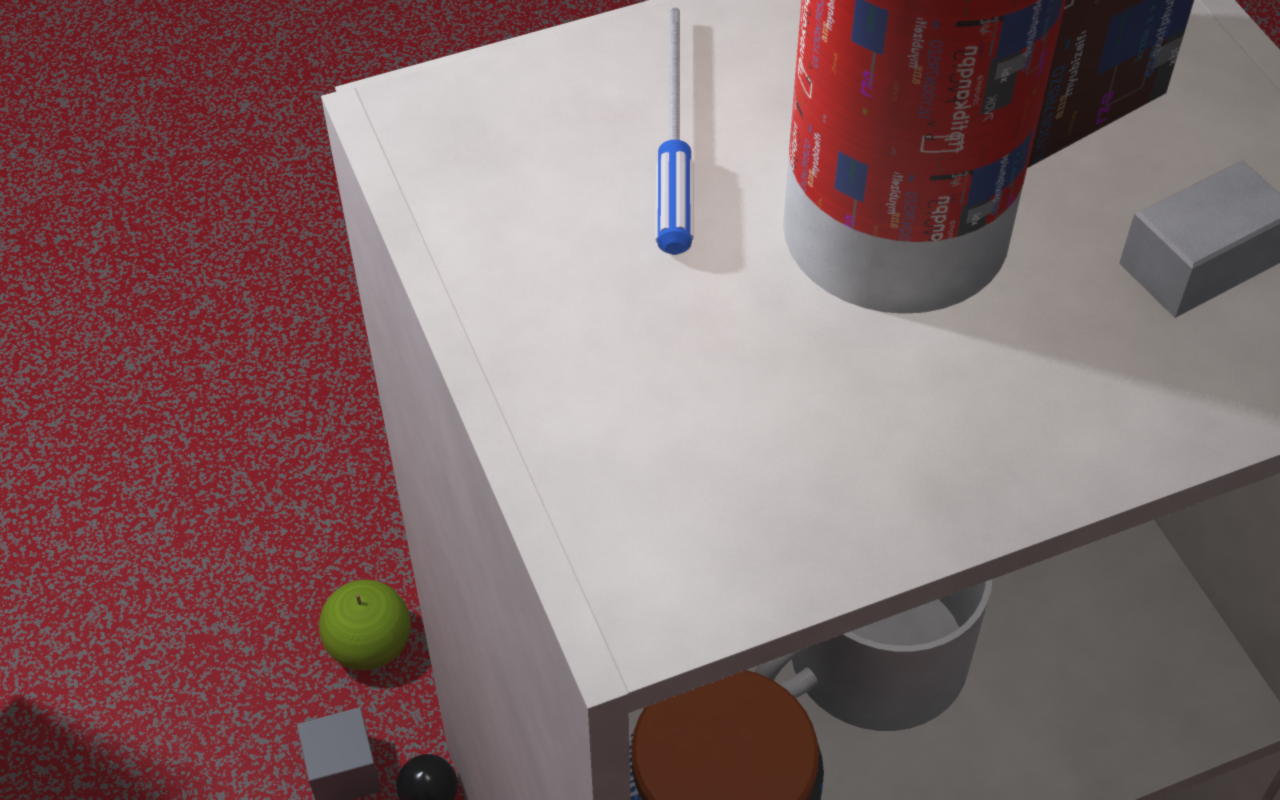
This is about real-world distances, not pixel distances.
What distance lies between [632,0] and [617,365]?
1.076 m

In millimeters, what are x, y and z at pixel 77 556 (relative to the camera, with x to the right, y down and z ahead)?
(-406, 113, 1334)

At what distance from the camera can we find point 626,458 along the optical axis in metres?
0.653

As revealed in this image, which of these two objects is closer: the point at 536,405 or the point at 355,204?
the point at 536,405

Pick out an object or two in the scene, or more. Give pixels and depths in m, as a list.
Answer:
- ball (427, 779): 1.184 m
- screwdriver (674, 167): 0.720 m

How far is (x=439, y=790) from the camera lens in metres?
1.186

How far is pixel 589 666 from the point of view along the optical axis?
602 millimetres

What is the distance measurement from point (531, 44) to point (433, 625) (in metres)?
0.388

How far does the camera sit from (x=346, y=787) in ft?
3.946

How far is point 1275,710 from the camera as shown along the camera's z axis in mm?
915

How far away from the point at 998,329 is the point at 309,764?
66.1cm

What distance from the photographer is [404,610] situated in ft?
4.129

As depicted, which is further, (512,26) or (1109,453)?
(512,26)

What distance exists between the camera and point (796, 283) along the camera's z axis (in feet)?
2.303

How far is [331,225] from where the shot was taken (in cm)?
152.8

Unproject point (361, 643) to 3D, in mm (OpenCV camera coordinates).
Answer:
(-186, 163, 1236)

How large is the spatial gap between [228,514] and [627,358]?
74.4 centimetres

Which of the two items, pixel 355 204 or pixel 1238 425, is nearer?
pixel 1238 425
